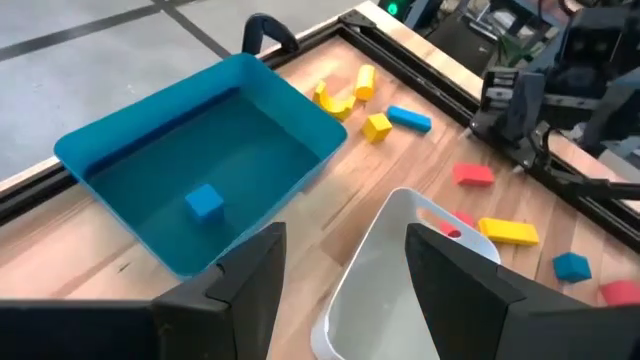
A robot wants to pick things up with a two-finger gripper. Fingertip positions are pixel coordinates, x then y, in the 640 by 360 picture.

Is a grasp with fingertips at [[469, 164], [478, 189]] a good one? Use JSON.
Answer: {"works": true}

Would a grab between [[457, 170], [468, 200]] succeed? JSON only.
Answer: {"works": false, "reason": "finger_hits_object"}

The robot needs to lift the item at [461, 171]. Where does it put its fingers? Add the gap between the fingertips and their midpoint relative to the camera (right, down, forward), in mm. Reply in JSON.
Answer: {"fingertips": [[468, 158], [475, 196]], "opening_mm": 74, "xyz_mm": [241, -10, 521]}

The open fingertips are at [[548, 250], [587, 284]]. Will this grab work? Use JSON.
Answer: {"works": true}

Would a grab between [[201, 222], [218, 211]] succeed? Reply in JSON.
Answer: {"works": false, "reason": "too_narrow"}

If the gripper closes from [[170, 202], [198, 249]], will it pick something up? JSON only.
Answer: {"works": false, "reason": "slips"}

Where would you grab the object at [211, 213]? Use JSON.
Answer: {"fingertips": [[182, 187], [222, 237]]}

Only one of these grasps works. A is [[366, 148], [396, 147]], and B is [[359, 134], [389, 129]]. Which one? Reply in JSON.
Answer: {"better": "B", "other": "misses"}

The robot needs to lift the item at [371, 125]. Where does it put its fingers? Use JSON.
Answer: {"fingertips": [[358, 122], [387, 144]]}

